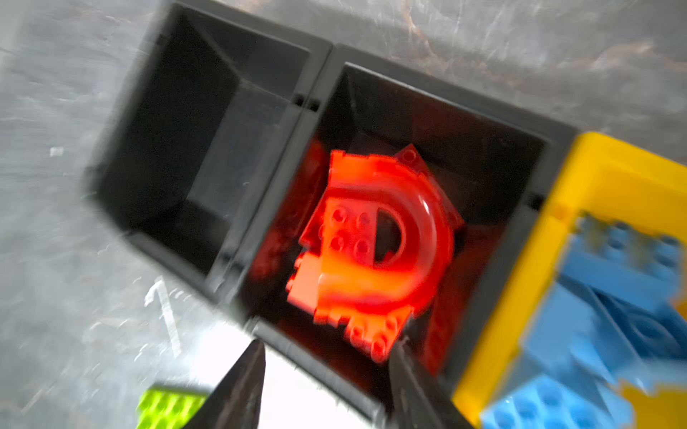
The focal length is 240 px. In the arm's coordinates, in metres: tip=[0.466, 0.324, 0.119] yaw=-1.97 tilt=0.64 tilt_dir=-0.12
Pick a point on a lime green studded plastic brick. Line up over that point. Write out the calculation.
Lime green studded plastic brick: at (168, 408)
Spot straight below the gripper: (344, 316)
Error right in the picture ~ -0.159 m
Error up in the picture ~ -0.088 m
Picture right, in the arm's axes = (cos(yaw), sin(yaw)) = (cos(-1.97), sin(-1.97)) = (-0.389, -0.921)
Picture up, in the arm's axes = (-sin(yaw), cos(yaw)) = (0.921, -0.389)
Move = error right * picture right + error up * picture up = -0.159 * (-0.389, -0.921) + (-0.088) * (0.921, -0.389) = (-0.019, 0.181) m
Goal = tip + move = (0.466, 0.324) + (-0.019, 0.181) = (0.447, 0.505) m
Length of the move = sqrt((-0.019)**2 + 0.181**2) = 0.182 m
Lined up to begin with (within 0.02 m)? 0.182 >= 0.02, so no
